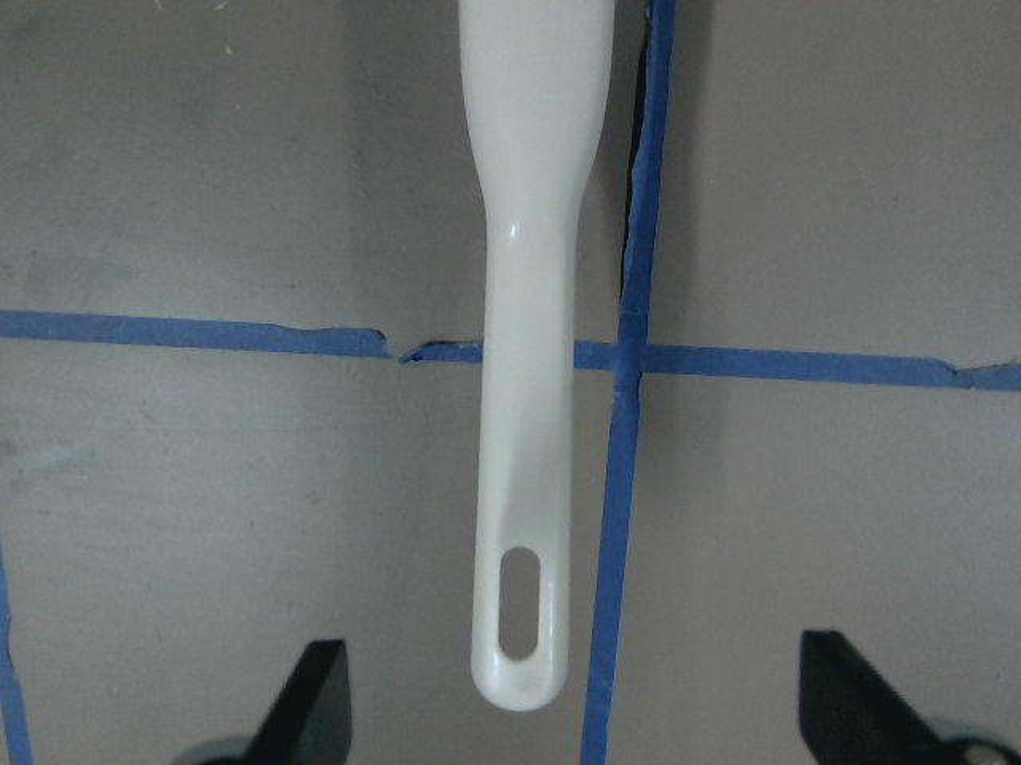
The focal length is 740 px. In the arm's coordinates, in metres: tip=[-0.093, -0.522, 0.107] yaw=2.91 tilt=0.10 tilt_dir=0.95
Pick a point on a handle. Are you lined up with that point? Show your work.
Handle: at (533, 54)
Going straight down, the gripper lands at: (566, 605)
Offset right in the image ≈ -0.006 m
Offset up in the image ≈ 0.131 m
Image right, in the arm's axes = (cos(yaw), sin(yaw)) = (cos(2.91), sin(2.91)) = (-0.973, 0.230)
Image up, in the arm's axes = (-sin(yaw), cos(yaw)) = (-0.230, -0.973)
Move = offset right × image right + offset up × image up = -0.006 × (-0.973, 0.230) + 0.131 × (-0.230, -0.973) = (-0.024, -0.129) m
Goal = tip + move = (-0.093, -0.522) + (-0.024, -0.129) = (-0.117, -0.651) m
Length of the move = √((-0.024)² + (-0.129)²) = 0.131 m
Lined up (within 0.02 m)? 0.131 ≥ 0.02, so no
